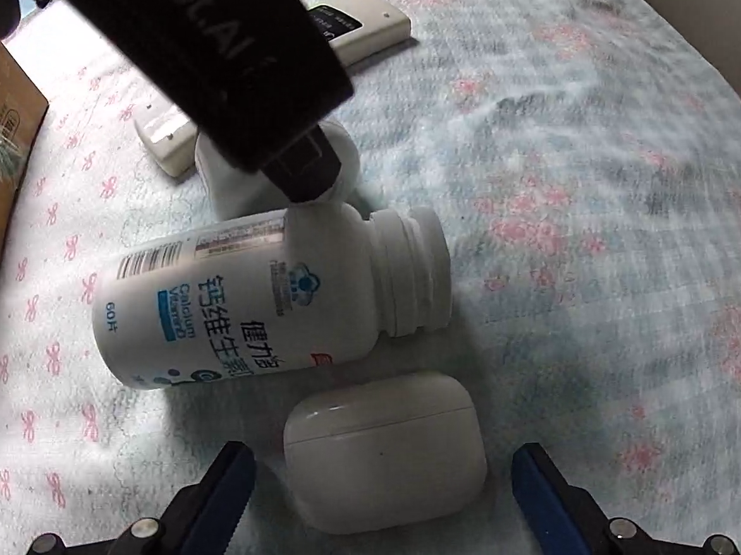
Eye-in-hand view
- Hey, how wide's the pill bottle (metres)? Round it. Digits only.
= 0.05
- Checking: how far is the white earbud case from my camera right now (metres)? Round it. Digits only.
= 0.10
- I'm trying to figure out if the remote or the pill bottle is closer to the camera. Which?
= pill bottle
- Taking depth into account, what's the distance between the pill bottle at column 265, row 300 and the remote at column 360, row 21 (metres)? Round it. Digits only.
= 0.15
